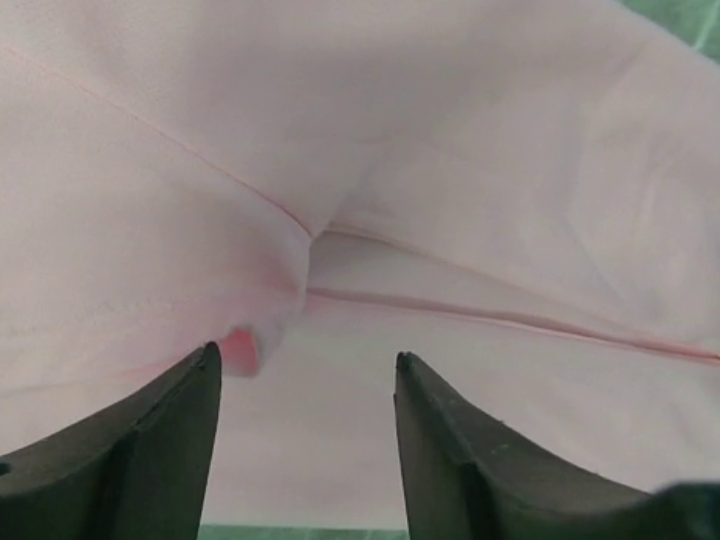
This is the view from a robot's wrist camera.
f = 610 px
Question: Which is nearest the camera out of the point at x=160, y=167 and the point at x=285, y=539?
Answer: the point at x=160, y=167

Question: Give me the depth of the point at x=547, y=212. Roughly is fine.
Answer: 25 cm

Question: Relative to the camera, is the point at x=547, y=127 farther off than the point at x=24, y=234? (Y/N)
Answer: Y

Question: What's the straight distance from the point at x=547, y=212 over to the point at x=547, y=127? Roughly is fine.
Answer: 3 cm

